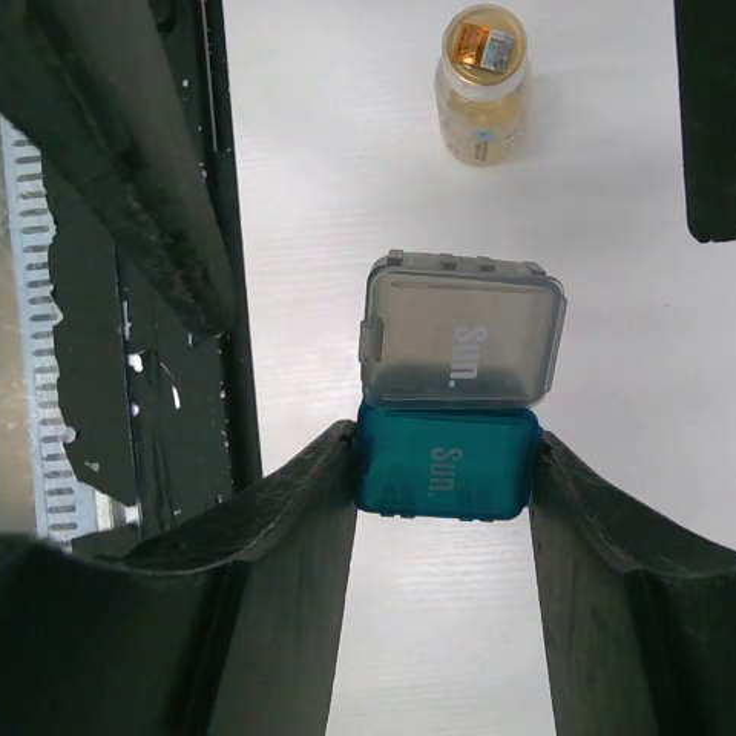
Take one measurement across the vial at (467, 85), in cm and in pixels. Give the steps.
Real size ≈ 4.4 cm
Opposite edges: (434, 85), (525, 85)
Size in pixels = 525 − 434 = 91 px
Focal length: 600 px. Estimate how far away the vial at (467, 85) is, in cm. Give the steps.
Distance = focal length × real size ÷ size in pixels = 600 × 4.4 ÷ 91 = 29.0 cm
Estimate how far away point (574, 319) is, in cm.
36.6
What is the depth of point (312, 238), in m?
0.370
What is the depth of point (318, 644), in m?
0.103
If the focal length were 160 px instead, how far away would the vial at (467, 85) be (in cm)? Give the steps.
Distance = focal length × real size ÷ size in pixels = 160 × 4.4 ÷ 91 = 7.7 cm
